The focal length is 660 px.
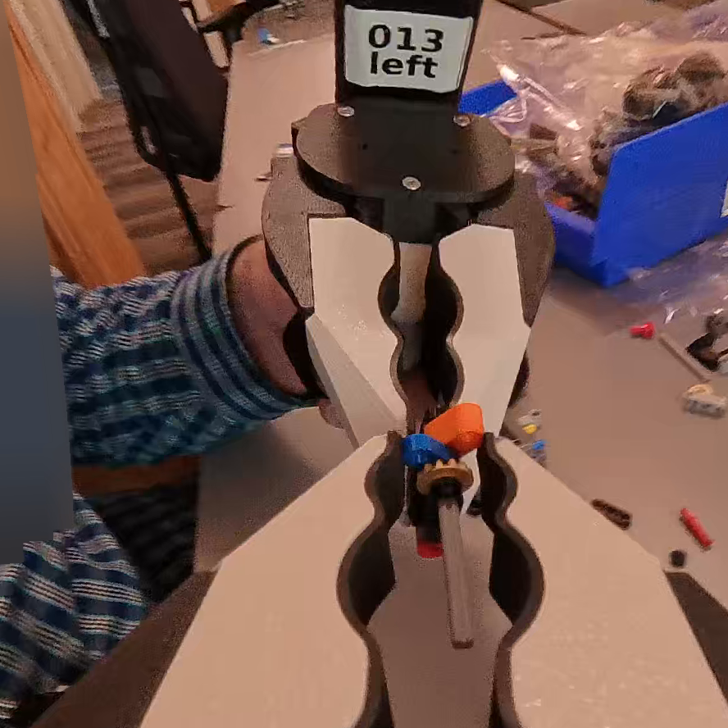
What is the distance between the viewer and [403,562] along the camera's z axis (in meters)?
0.328

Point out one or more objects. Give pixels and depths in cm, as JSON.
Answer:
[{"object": "grey axle", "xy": [456, 578], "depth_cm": 13.1}, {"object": "tan gear", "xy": [440, 475], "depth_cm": 14.1}]

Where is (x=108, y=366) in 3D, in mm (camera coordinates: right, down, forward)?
(-136, 8, 391)

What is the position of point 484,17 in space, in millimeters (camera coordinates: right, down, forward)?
(257, -653, 1457)

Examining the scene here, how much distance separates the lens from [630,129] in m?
0.479

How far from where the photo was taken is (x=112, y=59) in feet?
6.490

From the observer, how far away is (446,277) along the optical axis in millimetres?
203

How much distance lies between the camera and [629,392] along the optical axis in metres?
0.398

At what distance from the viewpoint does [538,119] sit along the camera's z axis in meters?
0.566

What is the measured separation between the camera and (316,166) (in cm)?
22.9

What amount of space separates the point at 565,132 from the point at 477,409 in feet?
1.490

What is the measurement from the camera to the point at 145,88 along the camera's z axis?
6.555 ft
